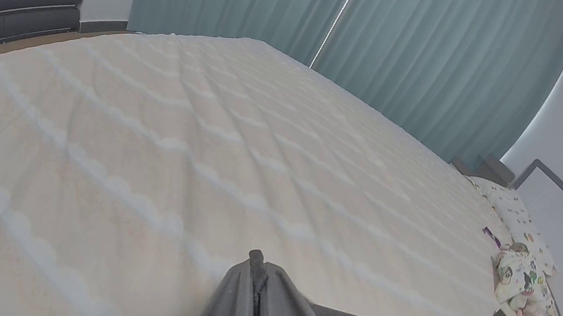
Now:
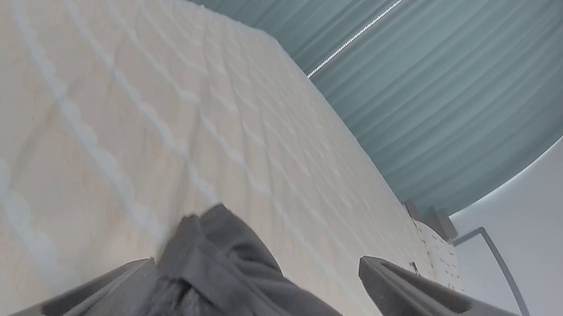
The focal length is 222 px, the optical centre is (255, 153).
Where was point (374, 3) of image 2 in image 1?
out of view
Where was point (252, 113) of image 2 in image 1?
[261, 133]
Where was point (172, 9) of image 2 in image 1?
[137, 47]
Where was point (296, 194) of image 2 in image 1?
[345, 216]
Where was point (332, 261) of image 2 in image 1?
[411, 282]
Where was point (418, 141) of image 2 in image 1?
[443, 93]
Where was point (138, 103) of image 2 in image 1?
[104, 180]
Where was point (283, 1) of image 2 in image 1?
[257, 1]
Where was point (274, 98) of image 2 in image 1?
[281, 103]
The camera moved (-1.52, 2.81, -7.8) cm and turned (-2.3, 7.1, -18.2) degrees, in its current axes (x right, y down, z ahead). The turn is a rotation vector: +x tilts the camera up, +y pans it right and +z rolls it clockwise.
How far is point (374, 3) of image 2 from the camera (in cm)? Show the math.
In image 1: out of view, so can't triangulate
Depth ≈ 122.2 cm
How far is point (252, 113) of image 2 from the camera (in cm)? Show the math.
In image 1: (261, 133)
Lens distortion: small
Without the rotation = (261, 133) rotated by (2.3, -7.1, 18.2) degrees = (241, 123)
Parallax in x = 241 - 252 = -11 px
Pixels from centre = 241 - 255 = -14 px
Depth = (focal length · move right - pixels from centre · move ahead) / parallax = (222 · (-1.52) - (-14) · (-7.8)) / (-11) = (-337.44 - 109.2) / (-11) = -446.64 / (-11) = 40.6 cm
